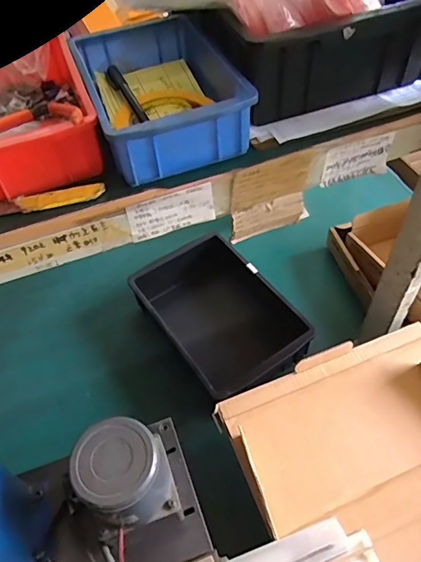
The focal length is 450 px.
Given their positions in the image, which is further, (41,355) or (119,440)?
(41,355)

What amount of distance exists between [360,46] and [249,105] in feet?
0.399

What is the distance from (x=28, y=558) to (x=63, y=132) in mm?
396

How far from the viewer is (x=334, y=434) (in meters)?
0.596

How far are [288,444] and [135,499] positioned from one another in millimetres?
272

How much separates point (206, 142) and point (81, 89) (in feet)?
0.403

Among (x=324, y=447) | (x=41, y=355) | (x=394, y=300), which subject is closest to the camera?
(x=324, y=447)

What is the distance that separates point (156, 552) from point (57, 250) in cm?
31.4

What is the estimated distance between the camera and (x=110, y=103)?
1.513 ft

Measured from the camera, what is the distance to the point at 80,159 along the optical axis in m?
0.398

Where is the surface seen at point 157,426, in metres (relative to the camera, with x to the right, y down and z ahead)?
(-0.063, 0.172, 0.532)

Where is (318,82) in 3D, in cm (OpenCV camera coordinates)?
(10.1, -18.4, 41.8)

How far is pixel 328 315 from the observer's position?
86.7 cm

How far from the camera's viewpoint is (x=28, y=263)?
41.5 cm

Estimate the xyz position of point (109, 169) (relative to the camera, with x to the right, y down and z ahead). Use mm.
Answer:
(-92, -102, 411)

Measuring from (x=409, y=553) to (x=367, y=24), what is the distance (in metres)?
0.555

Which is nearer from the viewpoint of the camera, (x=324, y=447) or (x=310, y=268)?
(x=324, y=447)

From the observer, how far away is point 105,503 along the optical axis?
36.7 cm

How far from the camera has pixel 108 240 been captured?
429 mm

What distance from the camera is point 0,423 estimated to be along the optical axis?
725 mm

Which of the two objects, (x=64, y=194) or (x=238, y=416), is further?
(x=238, y=416)

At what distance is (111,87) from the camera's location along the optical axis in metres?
0.472

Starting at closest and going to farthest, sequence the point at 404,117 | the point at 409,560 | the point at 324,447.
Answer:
1. the point at 404,117
2. the point at 409,560
3. the point at 324,447
